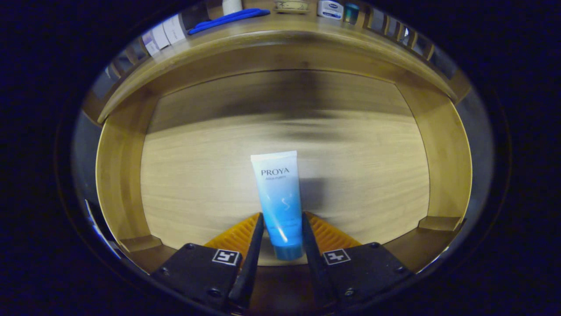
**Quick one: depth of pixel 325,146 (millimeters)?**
146 millimeters

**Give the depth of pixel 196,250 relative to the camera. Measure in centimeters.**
5.6 centimeters

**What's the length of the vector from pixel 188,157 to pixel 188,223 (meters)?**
0.095 meters

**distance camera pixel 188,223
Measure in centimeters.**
12.6 centimeters

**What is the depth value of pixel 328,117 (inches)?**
6.1 inches

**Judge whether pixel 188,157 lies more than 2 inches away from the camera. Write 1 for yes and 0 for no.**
1

